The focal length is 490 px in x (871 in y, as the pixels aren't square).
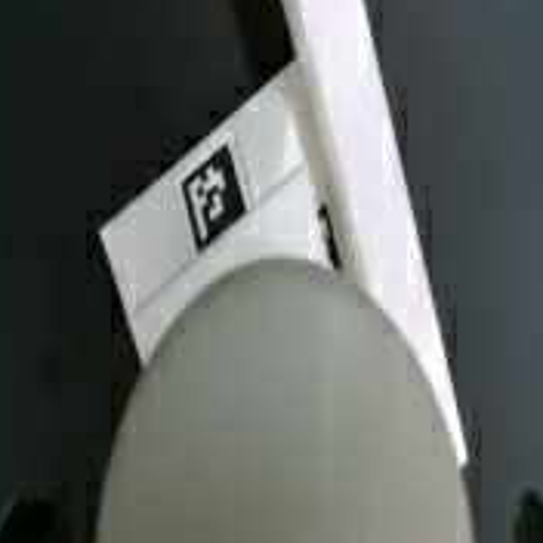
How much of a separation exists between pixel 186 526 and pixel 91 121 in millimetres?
139

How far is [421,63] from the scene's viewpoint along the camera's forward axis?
0.201 meters

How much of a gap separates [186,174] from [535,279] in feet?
0.499

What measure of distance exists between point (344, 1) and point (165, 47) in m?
0.070

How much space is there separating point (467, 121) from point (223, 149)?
10.2cm

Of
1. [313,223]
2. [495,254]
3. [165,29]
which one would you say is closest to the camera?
[313,223]

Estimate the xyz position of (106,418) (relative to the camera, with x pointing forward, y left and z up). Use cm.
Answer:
(20.1, 6.8, -3.4)

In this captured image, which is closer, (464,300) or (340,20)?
(340,20)

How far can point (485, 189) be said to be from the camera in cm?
20.9

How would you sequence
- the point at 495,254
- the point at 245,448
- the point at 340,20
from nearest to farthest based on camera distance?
the point at 245,448
the point at 340,20
the point at 495,254

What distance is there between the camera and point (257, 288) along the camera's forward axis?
78 mm

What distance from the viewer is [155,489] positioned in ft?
0.245

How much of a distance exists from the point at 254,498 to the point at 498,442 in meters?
0.181

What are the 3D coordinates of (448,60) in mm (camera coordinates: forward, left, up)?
(202, -73, 49)

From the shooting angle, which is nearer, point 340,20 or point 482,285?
point 340,20

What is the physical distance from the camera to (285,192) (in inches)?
5.50

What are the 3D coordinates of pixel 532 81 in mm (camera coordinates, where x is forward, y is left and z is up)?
(207, -109, 45)

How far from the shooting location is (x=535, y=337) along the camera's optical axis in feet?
0.716

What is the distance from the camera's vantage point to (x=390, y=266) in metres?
0.179

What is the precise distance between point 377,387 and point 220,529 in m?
0.028

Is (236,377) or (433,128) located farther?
(433,128)

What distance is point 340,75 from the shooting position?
0.556ft

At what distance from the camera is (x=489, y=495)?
22.3 centimetres
